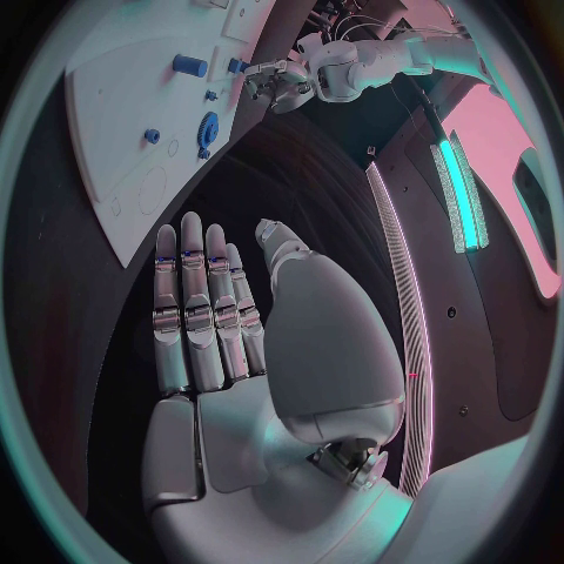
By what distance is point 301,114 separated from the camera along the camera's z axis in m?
1.92

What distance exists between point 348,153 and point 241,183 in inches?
115.91

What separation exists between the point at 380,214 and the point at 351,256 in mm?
1675

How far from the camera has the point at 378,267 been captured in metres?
1.45

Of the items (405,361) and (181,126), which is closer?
(181,126)

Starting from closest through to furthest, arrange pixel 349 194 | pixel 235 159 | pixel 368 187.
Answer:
pixel 235 159 → pixel 349 194 → pixel 368 187

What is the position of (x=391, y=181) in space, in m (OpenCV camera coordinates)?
(1.900, -1.335, 2.036)

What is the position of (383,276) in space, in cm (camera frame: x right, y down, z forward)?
(111.9, -3.7, 145.9)

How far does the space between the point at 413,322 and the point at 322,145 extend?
2.09 m

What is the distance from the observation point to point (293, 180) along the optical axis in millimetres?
1050

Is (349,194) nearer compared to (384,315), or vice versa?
(384,315)

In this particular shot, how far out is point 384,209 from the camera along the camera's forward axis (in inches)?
83.04

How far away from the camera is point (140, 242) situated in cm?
19.9

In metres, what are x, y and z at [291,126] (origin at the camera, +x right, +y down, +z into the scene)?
(0.157, -1.426, 1.482)

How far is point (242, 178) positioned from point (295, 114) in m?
1.80

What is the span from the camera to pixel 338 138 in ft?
7.89

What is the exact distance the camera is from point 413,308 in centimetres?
136.4

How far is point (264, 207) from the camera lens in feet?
2.62

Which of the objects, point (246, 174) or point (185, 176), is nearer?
point (185, 176)

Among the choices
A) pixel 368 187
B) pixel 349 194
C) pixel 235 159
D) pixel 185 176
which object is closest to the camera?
pixel 185 176

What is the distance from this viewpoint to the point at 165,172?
192mm

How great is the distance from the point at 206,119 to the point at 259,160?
799 mm

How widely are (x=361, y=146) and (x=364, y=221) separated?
1.90 m
